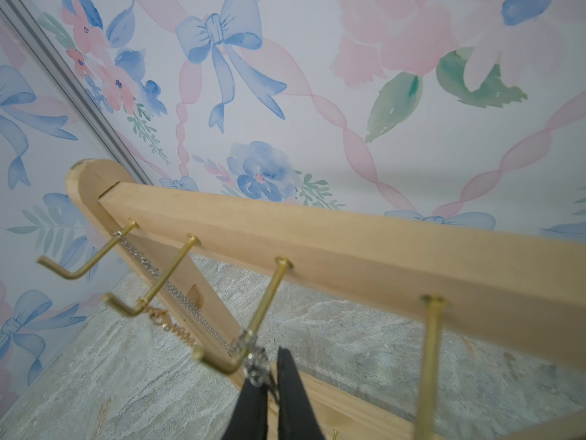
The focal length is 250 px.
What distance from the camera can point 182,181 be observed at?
1.981 ft

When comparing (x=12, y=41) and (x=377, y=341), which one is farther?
(x=12, y=41)

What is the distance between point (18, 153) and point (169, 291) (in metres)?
0.56

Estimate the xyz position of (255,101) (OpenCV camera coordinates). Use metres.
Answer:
(-0.060, -0.170, 0.376)

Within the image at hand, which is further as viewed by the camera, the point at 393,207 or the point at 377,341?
the point at 393,207

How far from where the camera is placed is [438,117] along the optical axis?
0.30 meters

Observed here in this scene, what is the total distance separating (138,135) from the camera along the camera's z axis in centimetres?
54.2

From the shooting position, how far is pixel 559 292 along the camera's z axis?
4.7cm

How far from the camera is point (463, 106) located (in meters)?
0.29

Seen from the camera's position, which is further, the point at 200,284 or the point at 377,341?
the point at 377,341

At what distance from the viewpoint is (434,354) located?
0.172ft

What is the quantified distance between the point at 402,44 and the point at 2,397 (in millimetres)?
898

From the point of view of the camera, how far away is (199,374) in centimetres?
39.9

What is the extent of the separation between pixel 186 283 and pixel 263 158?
0.32m

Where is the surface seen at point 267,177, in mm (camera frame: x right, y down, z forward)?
(-52, -77, 478)

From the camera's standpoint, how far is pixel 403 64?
0.28 meters

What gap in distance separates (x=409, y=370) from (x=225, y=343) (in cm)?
27.2
